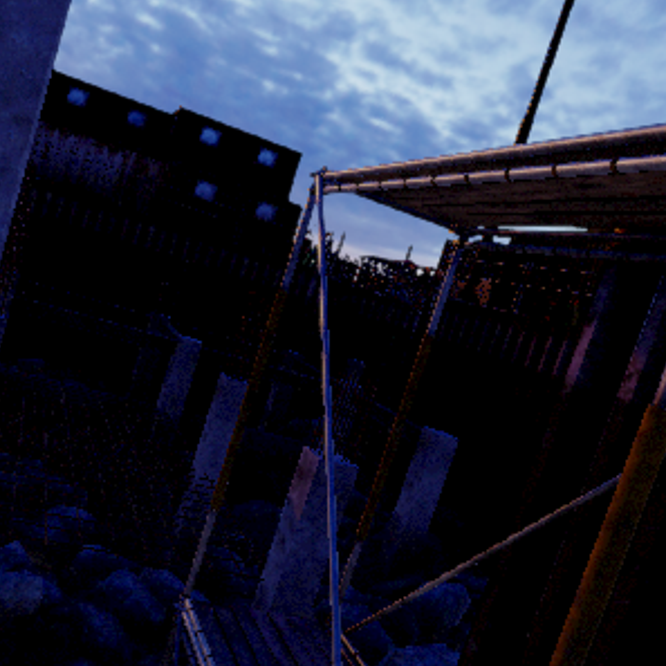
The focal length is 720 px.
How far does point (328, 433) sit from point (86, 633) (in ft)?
24.5

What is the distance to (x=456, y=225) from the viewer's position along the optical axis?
6.70 metres

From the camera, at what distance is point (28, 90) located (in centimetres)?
315

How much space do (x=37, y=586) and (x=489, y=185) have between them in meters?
8.03

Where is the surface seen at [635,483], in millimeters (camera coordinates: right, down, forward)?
(996, 505, 2534)

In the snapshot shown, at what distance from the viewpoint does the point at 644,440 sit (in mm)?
2543

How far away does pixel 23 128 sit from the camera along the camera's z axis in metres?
3.17

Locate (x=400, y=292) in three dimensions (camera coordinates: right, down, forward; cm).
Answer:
(400, -247, 4569)

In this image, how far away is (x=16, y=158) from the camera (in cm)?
317

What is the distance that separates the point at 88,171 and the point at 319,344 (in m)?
13.5

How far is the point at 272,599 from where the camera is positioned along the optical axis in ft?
31.9

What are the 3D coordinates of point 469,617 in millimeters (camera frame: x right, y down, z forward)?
(2681, 5715, 14666)

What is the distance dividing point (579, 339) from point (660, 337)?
63cm

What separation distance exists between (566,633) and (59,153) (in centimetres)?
2911

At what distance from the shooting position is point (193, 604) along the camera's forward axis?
6329mm

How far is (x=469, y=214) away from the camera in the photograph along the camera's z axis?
19.5 feet

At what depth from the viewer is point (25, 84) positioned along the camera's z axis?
314 cm
